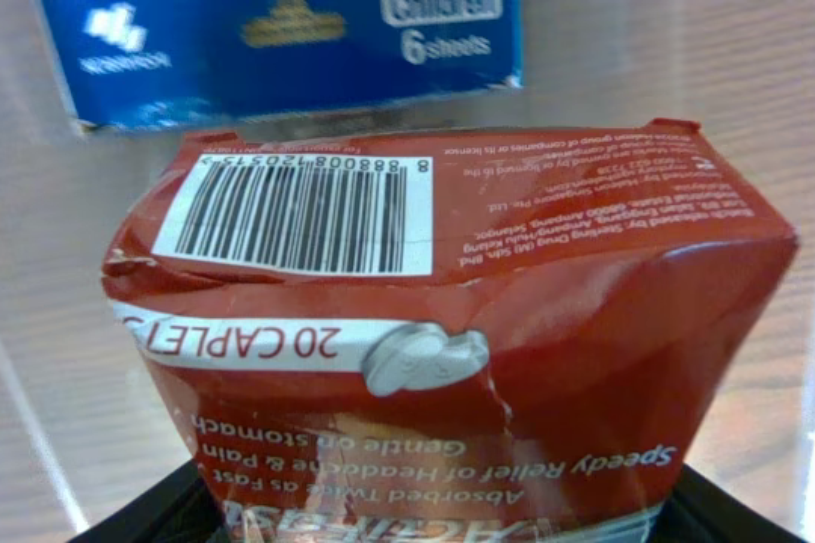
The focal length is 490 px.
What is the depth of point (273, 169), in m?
0.07
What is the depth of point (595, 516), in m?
0.06
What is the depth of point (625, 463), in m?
0.06
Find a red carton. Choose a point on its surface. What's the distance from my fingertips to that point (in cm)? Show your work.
Where the fingertips would meet: at (414, 445), depth ≈ 9.5 cm
Red carton: at (439, 311), depth ≈ 5.1 cm
Forward = object depth - fingertip depth = 5.1 - 9.5 = -4.4 cm
Right of the fingertips ≈ 0.3 cm
Down from the fingertips ≈ -3.0 cm
Distance = √(forward² + right² + down²) = √((-4.4)² + 0.3² + (-3.0)²) = 5.3 cm
